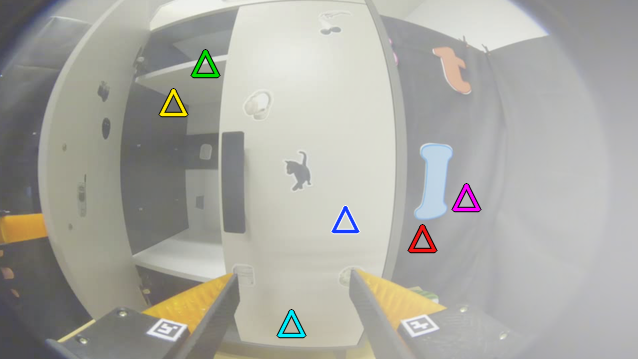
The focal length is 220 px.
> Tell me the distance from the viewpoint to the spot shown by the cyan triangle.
Looks like 289 mm.
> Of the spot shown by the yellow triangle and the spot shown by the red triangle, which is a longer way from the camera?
The spot shown by the red triangle is the farther one.
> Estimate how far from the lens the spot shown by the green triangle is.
Looks like 314 mm.
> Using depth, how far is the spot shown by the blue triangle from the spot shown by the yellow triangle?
It comes to 563 mm.
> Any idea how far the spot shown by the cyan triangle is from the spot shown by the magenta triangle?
About 752 mm.
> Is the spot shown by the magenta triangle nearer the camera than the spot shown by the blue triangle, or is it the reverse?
The spot shown by the blue triangle is closer to the camera.
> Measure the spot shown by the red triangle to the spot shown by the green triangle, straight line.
857 mm
